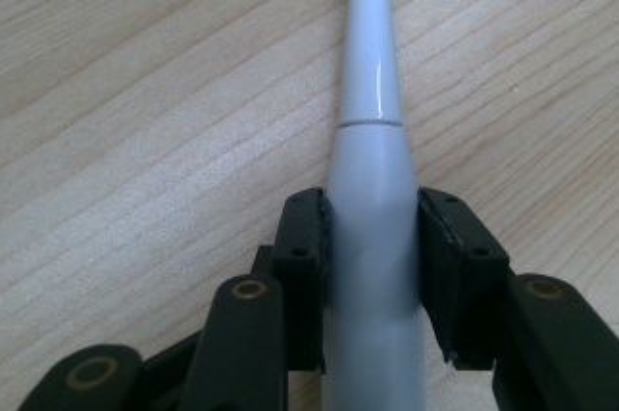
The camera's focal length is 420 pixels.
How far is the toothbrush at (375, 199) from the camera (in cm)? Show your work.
Physical size ≈ 1.9 cm
Endpoints: (329, 199), (416, 199)
Apparent size = 416 - 329 = 87 px
Distance = focal length × physical size / apparent size = 420 × 1.9 / 87 = 9.2 cm
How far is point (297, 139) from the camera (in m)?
0.11
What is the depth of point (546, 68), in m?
0.12
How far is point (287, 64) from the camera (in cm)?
11.2
